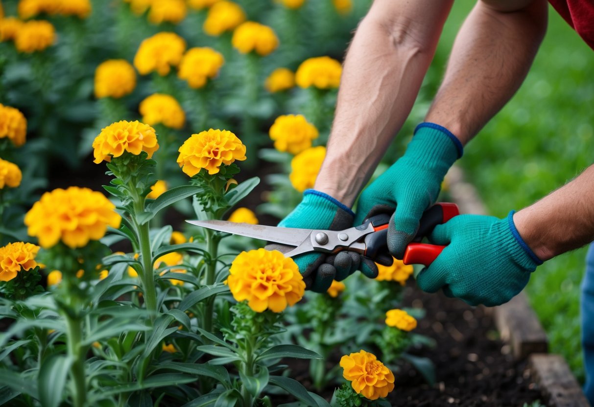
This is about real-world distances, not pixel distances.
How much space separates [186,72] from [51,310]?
1.99m

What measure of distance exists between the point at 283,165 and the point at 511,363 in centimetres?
182

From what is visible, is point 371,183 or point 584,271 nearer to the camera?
point 371,183

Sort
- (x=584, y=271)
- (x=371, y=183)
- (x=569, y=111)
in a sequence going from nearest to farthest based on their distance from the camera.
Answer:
(x=371, y=183)
(x=584, y=271)
(x=569, y=111)

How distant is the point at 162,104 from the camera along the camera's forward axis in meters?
3.07

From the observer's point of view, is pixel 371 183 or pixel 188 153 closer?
pixel 188 153

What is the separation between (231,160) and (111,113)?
2.12 metres

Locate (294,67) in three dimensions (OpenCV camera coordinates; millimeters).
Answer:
(-21, -1175, 4883)

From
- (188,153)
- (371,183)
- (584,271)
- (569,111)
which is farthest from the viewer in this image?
(569,111)

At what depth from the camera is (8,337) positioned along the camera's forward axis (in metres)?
1.32

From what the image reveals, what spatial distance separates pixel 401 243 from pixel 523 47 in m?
1.03

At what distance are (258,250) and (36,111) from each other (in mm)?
2963

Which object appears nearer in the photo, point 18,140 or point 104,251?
point 104,251

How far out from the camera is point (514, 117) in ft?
15.7

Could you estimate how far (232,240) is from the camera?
263 cm

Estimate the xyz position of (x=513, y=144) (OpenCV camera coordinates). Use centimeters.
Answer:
(174, -47, 452)

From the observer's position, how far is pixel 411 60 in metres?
2.15

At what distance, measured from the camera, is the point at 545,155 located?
4.34 m

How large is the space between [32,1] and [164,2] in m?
0.94

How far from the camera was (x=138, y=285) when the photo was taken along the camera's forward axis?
1.71 m

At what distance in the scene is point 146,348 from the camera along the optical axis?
156 cm

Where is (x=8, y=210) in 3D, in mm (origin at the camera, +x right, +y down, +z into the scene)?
(-1309, 30, 2562)

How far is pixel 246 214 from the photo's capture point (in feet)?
7.95
